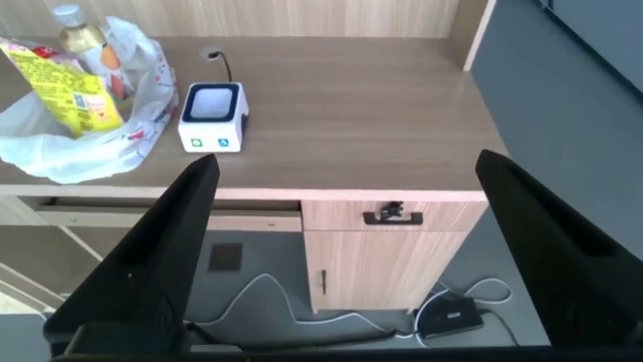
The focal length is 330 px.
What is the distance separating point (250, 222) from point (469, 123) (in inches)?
17.82

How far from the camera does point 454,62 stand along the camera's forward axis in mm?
726

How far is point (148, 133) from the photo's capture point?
0.56m

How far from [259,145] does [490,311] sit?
1.14 metres

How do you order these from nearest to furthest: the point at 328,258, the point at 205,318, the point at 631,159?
the point at 328,258 < the point at 205,318 < the point at 631,159

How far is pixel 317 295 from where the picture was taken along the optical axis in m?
0.93

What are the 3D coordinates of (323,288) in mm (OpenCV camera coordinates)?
(12, 295, 883)

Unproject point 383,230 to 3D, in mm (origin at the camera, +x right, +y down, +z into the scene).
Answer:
(129, 104, 653)

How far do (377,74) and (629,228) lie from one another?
1.50 metres

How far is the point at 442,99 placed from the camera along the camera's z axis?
65.3 centimetres

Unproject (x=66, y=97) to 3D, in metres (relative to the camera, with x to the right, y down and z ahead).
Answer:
(-0.397, -0.128, 0.516)

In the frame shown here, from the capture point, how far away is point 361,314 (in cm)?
105.1

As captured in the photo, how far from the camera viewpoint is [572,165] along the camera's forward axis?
5.353 ft

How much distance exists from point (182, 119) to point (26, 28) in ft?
2.01

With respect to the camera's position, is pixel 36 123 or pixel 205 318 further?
pixel 205 318

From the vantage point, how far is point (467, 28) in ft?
2.30

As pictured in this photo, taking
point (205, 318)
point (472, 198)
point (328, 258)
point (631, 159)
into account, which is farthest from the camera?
point (631, 159)

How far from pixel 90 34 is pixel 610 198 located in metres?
2.03

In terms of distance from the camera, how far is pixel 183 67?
0.72 m

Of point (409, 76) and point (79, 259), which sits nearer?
point (409, 76)

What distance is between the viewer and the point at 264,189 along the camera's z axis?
52.1 centimetres

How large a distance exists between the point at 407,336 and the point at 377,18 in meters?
0.93
